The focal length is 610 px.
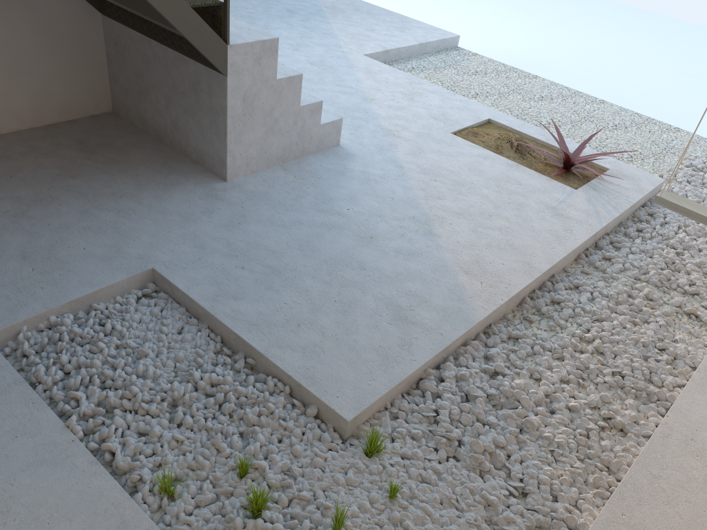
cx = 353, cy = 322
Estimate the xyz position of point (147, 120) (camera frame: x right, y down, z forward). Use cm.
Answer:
(-125, -123, 370)

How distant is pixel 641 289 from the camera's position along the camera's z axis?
334 cm

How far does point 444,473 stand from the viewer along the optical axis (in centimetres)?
218

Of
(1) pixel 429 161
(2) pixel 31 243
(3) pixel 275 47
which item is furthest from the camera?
(1) pixel 429 161

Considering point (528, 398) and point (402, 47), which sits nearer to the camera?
point (528, 398)

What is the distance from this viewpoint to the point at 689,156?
4962 mm

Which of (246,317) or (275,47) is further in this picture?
(275,47)

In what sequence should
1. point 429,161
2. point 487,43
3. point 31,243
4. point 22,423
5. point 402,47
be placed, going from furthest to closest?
point 487,43
point 402,47
point 429,161
point 31,243
point 22,423

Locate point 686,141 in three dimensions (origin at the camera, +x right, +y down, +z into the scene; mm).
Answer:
(2904, -1577, 5314)

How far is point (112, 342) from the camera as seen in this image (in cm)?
239

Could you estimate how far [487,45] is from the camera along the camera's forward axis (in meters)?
9.40

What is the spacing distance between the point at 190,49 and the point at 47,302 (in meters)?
1.54

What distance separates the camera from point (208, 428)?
216 centimetres

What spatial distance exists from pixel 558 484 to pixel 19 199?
110 inches

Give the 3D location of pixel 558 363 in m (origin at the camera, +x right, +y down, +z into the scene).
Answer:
(0.92, 0.18, 2.73)

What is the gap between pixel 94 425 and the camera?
2114 millimetres

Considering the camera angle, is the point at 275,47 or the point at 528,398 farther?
the point at 275,47

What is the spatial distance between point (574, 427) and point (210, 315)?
5.12 feet

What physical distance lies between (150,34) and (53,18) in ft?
1.90

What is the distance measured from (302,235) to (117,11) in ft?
5.64

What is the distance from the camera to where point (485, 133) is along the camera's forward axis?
4487mm

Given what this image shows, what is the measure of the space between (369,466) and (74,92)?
3.00 metres

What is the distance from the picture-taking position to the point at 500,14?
11217 millimetres
